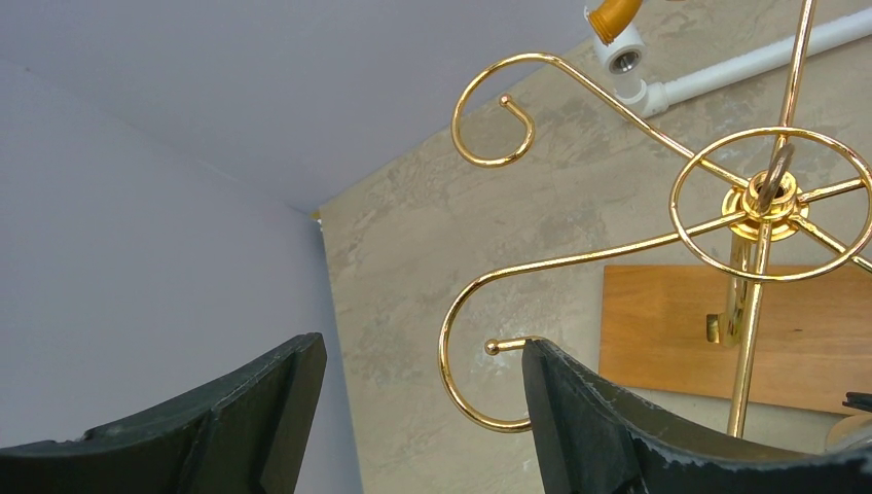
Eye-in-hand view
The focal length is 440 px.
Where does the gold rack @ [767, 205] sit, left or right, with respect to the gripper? right
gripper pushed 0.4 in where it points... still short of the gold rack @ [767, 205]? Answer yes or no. yes
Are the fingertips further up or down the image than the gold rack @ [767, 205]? down
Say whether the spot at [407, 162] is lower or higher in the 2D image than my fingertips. higher
